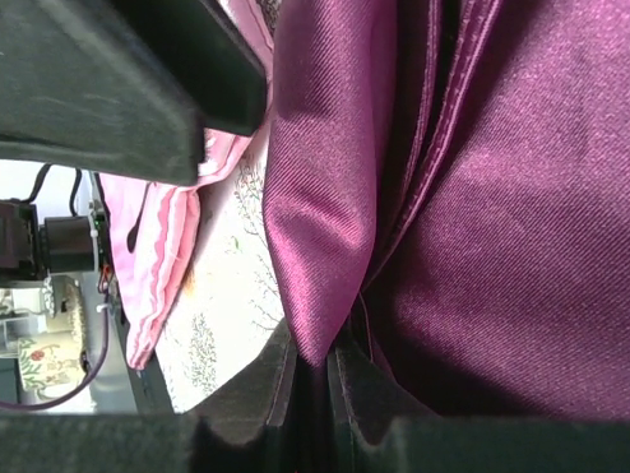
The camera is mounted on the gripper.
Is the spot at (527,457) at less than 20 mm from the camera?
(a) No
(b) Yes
a
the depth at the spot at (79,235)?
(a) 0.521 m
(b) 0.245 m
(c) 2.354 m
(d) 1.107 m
a
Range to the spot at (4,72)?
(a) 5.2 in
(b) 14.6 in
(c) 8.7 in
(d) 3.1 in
d
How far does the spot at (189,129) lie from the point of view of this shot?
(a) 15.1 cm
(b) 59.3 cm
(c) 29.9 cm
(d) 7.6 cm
d
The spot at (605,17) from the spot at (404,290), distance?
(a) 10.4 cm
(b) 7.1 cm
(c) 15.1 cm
b
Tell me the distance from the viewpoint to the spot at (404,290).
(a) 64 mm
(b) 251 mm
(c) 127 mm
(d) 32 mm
c
